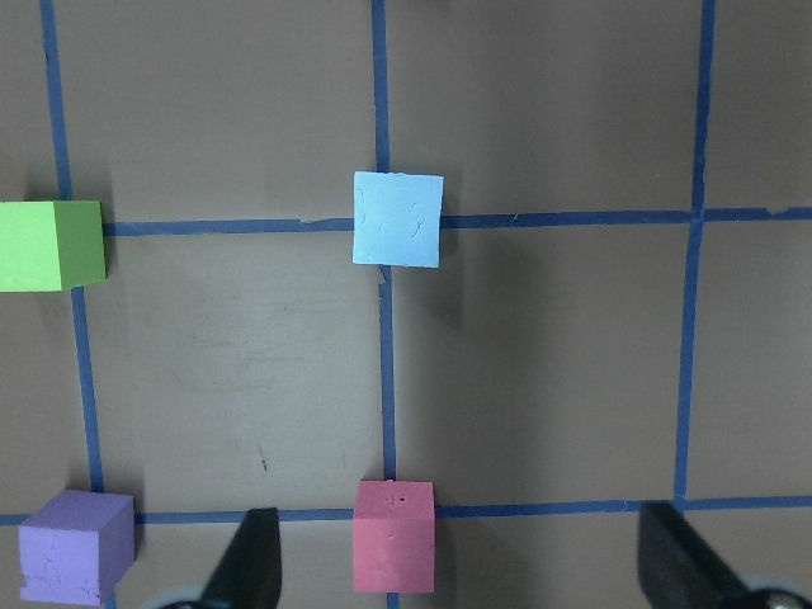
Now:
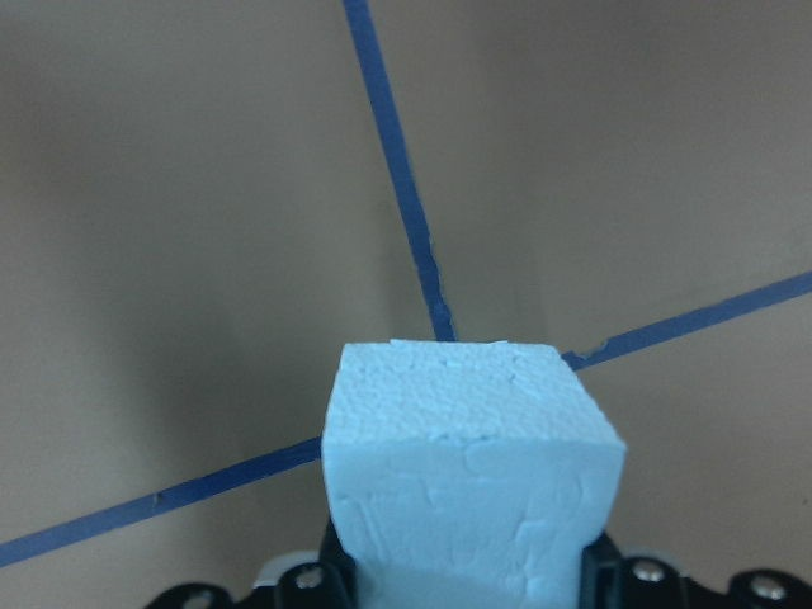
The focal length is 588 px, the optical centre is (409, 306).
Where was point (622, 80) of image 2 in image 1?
out of view
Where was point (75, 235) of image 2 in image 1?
[524, 58]
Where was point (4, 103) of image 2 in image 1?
out of view
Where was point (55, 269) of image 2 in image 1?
[508, 74]
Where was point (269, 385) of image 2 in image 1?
[593, 173]
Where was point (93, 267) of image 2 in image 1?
[527, 78]
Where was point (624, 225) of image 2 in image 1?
out of view
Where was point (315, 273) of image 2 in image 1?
[639, 117]
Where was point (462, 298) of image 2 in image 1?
[714, 157]
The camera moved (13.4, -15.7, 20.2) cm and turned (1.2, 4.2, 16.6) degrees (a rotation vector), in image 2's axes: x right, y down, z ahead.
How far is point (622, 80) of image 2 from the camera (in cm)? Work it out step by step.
Same point in image 1: out of view, so can't triangulate
Estimated depth ≈ 25.8 cm
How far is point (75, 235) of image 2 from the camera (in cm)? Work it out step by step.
Same point in image 1: (524, 58)
Lens distortion: small
Corrected for the turn = (524, 58) rotated by (-1.2, -4.2, -16.6) degrees = (407, 58)
Shift in x = 407 - 75 = 332 px
Pixels from centre = 407 - 409 = -2 px
Depth = (focal length * move right - pixels from centre * move ahead) / shift = (588 * 13.4 - (-2) * 20.2) / 332 = (7879.2 - (-40.4)) / 332 = 7919.6 / 332 = 23.9 cm
